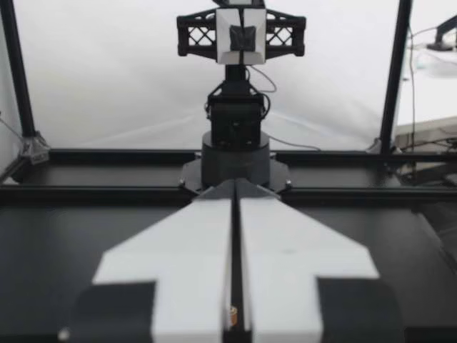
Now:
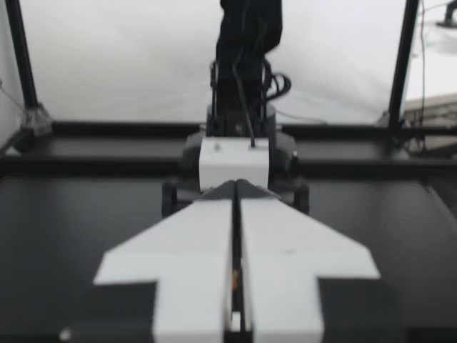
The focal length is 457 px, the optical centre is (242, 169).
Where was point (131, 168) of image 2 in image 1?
[128, 198]
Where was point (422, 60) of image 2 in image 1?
[412, 84]
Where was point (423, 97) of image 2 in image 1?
[414, 123]
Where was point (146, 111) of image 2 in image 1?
[143, 139]
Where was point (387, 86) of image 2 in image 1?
[378, 112]
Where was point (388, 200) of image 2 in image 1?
[381, 228]
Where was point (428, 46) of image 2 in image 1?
[419, 69]
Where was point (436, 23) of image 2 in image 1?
[427, 47]
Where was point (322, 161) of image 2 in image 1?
[315, 190]
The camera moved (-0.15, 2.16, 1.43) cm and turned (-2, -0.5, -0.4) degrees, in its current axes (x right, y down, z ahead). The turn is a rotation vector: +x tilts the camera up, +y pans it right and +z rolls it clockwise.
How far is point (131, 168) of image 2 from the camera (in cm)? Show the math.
Match in image 1: (128, 198)
Lens distortion: small
Without the rotation = (128, 198) rotated by (2, 0.5, 0.4) degrees = (132, 181)
Disparity in y = 181 − 168 = 13 px
Pixels from centre = 181 − 169 = 12 px
Depth = (focal length × move down − pixels from centre × move ahead) ÷ disparity = (457 × 2.16 − 12 × 1.43) ÷ 13 = (987.12 − 17.16) ÷ 13 = 969.96 ÷ 13 = 74.6 cm
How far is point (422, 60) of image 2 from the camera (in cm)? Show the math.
Match in image 1: (412, 84)
Lens distortion: small
Without the rotation = (412, 84) rotated by (2, 0.5, 0.4) degrees = (418, 68)
Disparity in y = 68 − 60 = 8 px, too small to triangulate
Depth by eye ≈ 119.4 cm
